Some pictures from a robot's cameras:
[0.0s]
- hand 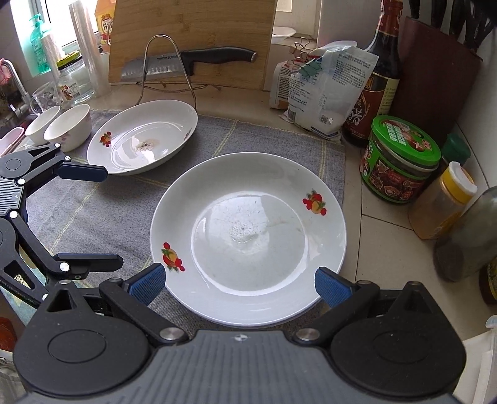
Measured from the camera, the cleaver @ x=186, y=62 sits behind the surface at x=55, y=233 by 7.4 cm.
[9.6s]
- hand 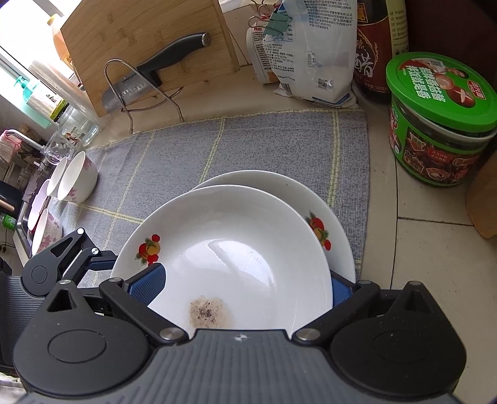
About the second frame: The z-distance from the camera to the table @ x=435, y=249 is 13.3 cm.
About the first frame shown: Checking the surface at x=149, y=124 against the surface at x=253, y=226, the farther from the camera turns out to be the surface at x=149, y=124.
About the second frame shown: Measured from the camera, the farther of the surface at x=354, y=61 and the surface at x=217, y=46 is the surface at x=217, y=46.
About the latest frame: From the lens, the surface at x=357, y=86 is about 21.4 cm away.
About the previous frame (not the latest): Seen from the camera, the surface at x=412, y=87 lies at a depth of 21.7 cm.
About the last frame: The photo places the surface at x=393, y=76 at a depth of 12.1 cm.
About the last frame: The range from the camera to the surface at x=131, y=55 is 26.8 cm.
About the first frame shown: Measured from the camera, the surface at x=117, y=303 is 6.9 cm away.
